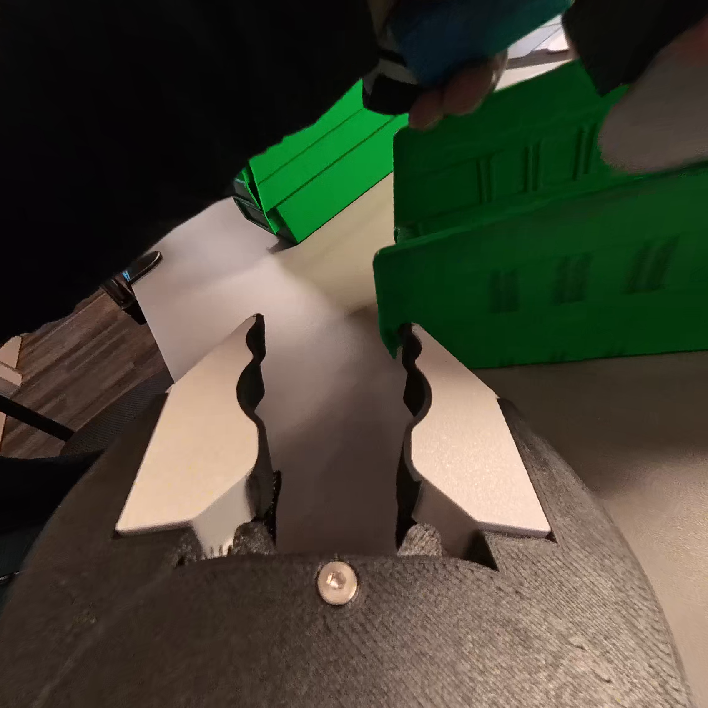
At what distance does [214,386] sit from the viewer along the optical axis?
0.302 ft

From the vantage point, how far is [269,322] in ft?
0.98

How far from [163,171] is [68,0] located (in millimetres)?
47

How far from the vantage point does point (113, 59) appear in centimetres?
9.4

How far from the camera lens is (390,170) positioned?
1.288 feet

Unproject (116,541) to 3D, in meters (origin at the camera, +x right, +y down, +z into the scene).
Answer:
(-0.042, 0.033, 0.057)

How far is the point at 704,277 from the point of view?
0.12 m

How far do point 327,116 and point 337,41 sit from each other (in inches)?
9.66

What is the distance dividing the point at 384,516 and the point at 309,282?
0.22m

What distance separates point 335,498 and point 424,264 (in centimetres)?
12.6

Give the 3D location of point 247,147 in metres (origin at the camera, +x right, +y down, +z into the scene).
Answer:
(-0.043, -0.081, 0.129)

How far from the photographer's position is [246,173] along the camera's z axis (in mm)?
300

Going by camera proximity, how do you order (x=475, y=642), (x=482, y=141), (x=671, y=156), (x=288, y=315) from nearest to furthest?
(x=475, y=642) < (x=671, y=156) < (x=482, y=141) < (x=288, y=315)

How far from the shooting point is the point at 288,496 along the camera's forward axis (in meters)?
0.19

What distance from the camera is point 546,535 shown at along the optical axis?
2.51 inches

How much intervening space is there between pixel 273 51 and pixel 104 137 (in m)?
0.07

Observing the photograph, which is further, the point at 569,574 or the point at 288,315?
the point at 288,315

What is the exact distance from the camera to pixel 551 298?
0.14m

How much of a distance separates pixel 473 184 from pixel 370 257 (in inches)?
4.78

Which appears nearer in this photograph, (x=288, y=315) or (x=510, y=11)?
(x=510, y=11)

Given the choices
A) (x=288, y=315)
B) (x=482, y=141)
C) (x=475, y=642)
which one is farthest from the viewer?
(x=288, y=315)

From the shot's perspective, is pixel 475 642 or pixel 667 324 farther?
pixel 667 324

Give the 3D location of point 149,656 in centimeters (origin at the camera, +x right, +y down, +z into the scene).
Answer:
(-2.6, 3.9, 4.2)
